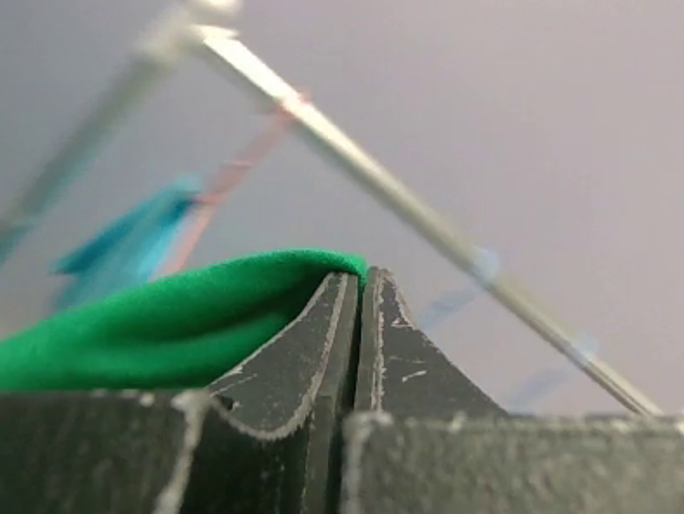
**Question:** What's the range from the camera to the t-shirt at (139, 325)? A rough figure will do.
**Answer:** 7in

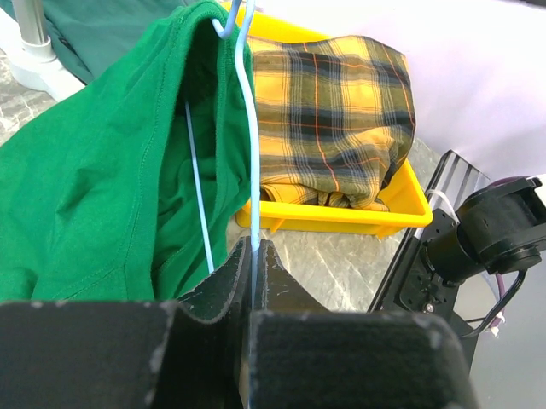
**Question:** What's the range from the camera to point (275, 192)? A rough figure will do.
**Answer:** 14in

